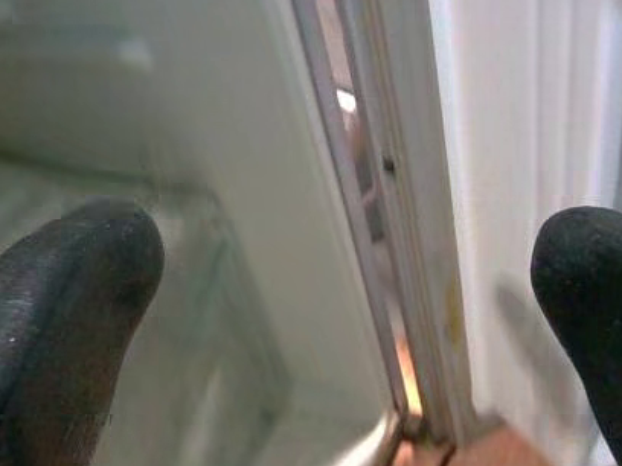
Input: Depth estimate for the point at 253,52, please.
Output: Roughly 11.4 in.
Input: What's the distance to the point at 259,162 from the camera position?
Output: Roughly 13.6 in.
Input: what depth is the point at 188,422 at
Output: Roughly 16.8 in.
Input: Quick one: depth of the point at 262,245?
Output: Roughly 15.7 in.
Input: Please compute the straight-line distance between the point at 599,185 and the point at 447,431.
Output: Roughly 12.4 in.
Input: Give the 3D distance separating the point at 262,245 and the point at 253,52.
Output: Roughly 5.7 in.
